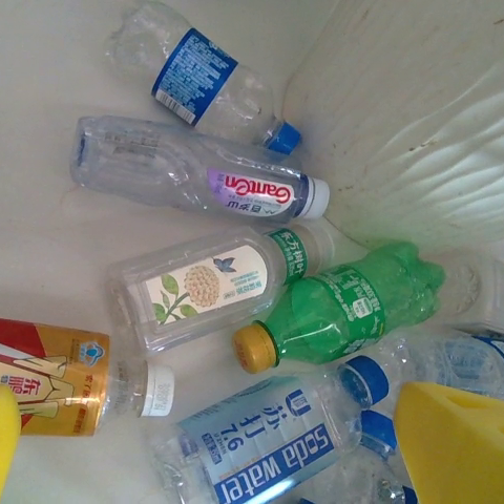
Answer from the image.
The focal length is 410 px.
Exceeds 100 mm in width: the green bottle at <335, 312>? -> Nope.
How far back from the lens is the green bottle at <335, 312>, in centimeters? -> Roughly 25.9 cm.
